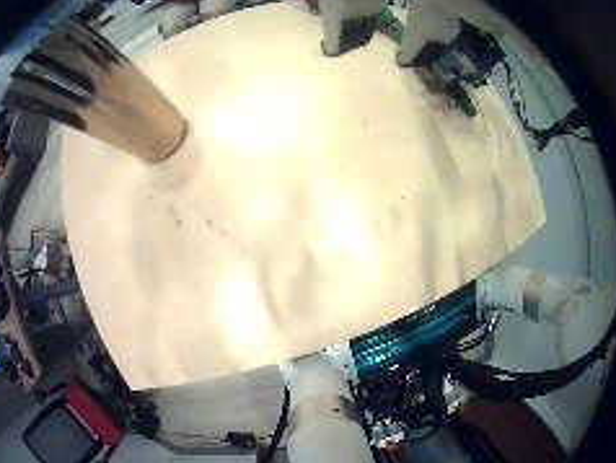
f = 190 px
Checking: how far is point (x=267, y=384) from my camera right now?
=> around 37.6 inches
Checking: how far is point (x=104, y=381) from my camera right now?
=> around 25.6 inches
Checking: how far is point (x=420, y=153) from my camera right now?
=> around 12.4 inches
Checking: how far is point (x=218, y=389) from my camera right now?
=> around 35.7 inches
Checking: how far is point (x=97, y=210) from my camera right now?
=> around 9.6 inches
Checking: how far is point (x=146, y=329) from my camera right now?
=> around 9.6 inches
